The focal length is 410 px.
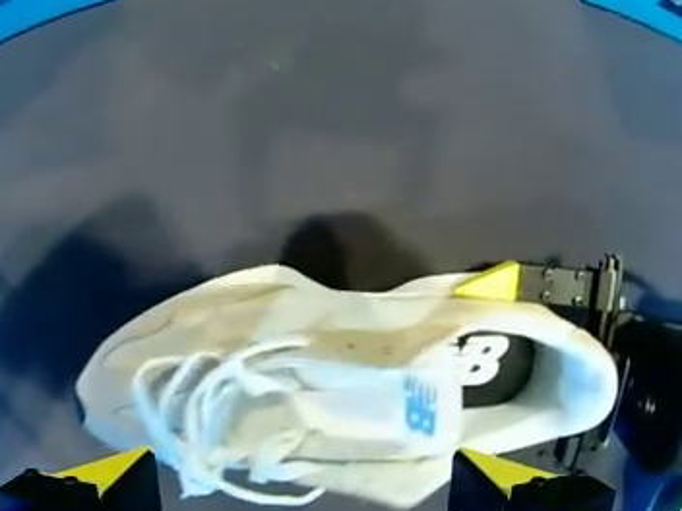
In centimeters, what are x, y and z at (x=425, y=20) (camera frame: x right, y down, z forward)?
(6.7, -18.0, 27.2)

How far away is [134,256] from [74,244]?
0.161 feet

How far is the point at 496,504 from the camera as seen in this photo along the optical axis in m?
0.070

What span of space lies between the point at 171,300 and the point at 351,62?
197 millimetres

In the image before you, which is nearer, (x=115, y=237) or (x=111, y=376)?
(x=111, y=376)

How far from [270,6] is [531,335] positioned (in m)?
0.274

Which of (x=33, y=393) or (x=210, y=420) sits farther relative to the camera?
(x=33, y=393)

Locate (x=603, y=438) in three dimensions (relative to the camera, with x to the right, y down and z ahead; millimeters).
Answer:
(159, 102, 189)

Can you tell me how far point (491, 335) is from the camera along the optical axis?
22.4 centimetres

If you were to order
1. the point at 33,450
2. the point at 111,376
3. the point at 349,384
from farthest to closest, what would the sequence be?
1. the point at 33,450
2. the point at 111,376
3. the point at 349,384

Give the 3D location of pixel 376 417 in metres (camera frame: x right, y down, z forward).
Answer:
(0.016, 0.067, 0.161)

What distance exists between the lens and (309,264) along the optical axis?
257 mm

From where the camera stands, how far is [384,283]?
262 mm

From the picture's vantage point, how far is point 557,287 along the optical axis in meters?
0.204

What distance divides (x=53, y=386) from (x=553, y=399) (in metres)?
0.328

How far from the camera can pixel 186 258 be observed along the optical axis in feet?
0.816

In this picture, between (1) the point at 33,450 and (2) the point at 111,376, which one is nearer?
(2) the point at 111,376

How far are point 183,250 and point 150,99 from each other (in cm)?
11.1

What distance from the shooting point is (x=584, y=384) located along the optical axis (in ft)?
0.539

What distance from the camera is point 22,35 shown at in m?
0.236

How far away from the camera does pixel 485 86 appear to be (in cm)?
27.5

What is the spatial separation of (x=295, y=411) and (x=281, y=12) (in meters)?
0.264

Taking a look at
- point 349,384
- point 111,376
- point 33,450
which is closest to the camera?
point 349,384
